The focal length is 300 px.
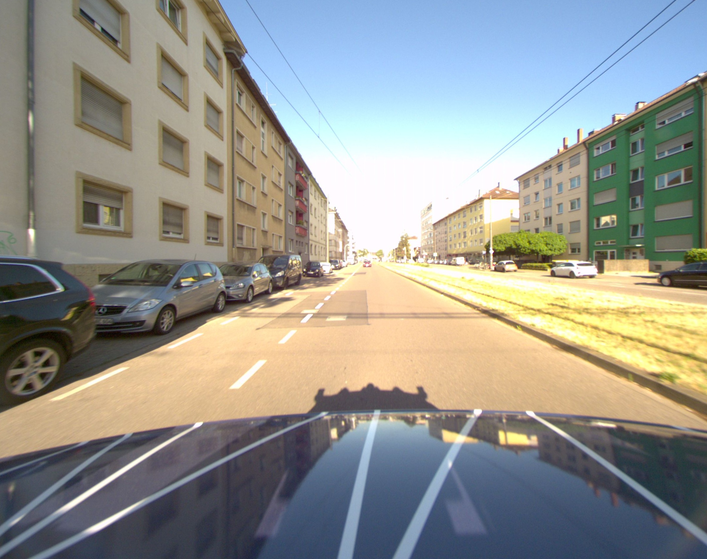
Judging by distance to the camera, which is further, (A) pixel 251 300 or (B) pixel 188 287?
(A) pixel 251 300

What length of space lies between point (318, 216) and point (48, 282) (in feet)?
158

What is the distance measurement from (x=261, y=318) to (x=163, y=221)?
7.61 metres

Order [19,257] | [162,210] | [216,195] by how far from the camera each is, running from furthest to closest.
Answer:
[216,195] → [162,210] → [19,257]

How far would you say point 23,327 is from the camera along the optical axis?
149 inches

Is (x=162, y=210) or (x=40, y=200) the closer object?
(x=40, y=200)

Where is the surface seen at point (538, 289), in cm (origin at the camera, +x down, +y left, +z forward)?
(41, -796, 1216)

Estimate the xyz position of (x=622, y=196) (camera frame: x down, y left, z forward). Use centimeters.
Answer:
(-853, -2794, 2808)

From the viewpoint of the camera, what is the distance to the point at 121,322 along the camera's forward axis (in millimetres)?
6238

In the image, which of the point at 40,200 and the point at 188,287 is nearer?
the point at 188,287

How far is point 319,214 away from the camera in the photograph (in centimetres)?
5376

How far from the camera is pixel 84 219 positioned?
980 centimetres

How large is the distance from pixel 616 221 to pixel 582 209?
12.0 feet

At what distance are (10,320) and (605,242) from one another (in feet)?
154

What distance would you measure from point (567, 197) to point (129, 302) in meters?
45.9

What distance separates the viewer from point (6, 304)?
148 inches

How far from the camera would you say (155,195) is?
12.4m

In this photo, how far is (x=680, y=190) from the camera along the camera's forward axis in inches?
884

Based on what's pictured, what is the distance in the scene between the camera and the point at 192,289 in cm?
789

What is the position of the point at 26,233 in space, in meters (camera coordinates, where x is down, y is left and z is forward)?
(-1.16, 7.99, 7.98)

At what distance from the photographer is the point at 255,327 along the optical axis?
7959mm

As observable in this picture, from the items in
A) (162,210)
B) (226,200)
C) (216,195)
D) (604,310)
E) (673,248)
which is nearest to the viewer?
(604,310)

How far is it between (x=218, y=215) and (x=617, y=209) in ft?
123
